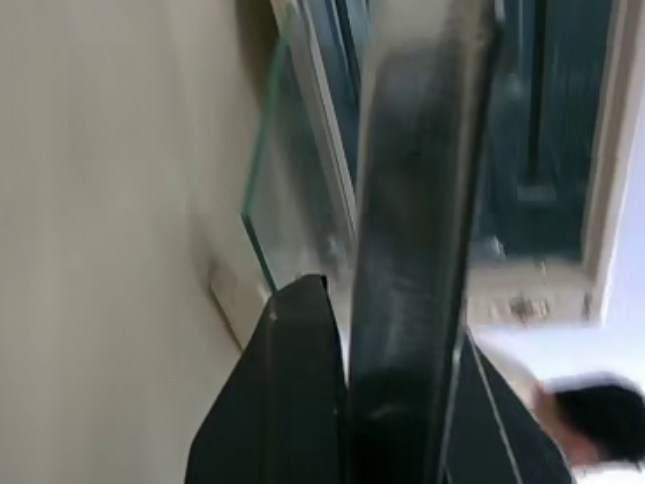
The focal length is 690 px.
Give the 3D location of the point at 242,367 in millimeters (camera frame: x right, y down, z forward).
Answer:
(-9, 13, 73)

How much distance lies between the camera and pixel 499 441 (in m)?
0.066

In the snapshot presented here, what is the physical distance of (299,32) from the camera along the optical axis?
35.7cm

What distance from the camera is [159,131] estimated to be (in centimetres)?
23.0

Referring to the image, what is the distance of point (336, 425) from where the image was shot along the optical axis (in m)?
0.065

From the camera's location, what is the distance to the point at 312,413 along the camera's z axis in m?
0.066

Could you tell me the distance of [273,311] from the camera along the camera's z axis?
80 millimetres

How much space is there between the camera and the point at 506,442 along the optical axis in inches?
2.58

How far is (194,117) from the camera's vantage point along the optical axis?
0.853ft

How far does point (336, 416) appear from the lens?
6.6 centimetres

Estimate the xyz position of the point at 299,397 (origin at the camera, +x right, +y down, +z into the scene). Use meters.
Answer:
(-0.002, 0.015, 0.068)
